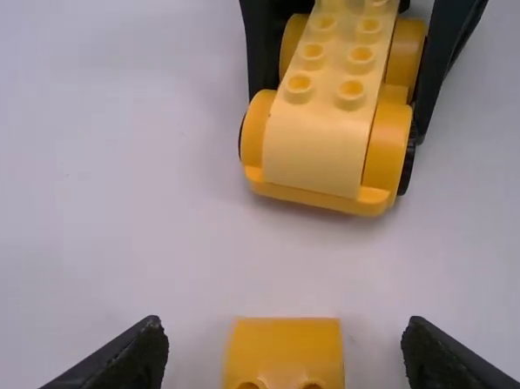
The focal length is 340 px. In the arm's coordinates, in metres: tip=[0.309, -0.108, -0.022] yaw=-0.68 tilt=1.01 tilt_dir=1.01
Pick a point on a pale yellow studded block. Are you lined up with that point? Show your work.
Pale yellow studded block: pixel (318, 130)
Where the gripper would land if it went straight down: (281, 335)
Error right in the image ≈ 0.015 m
Error up in the image ≈ 0.057 m
Image right, in the arm's axes = (cos(yaw), sin(yaw)) = (cos(-0.68), sin(-0.68)) = (0.778, -0.629)
Image up, in the arm's axes = (-sin(yaw), cos(yaw)) = (0.629, 0.778)
Move = error right × image right + error up × image up = 0.015 × (0.778, -0.629) + 0.057 × (0.629, 0.778) = (0.048, 0.035) m
Goal = tip + move = (0.309, -0.108) + (0.048, 0.035) = (0.357, -0.073) m
Distance to move = √(0.048² + 0.035²) = 0.059 m
Lined up (within 0.02 m)? 0.059 ≥ 0.02, so no
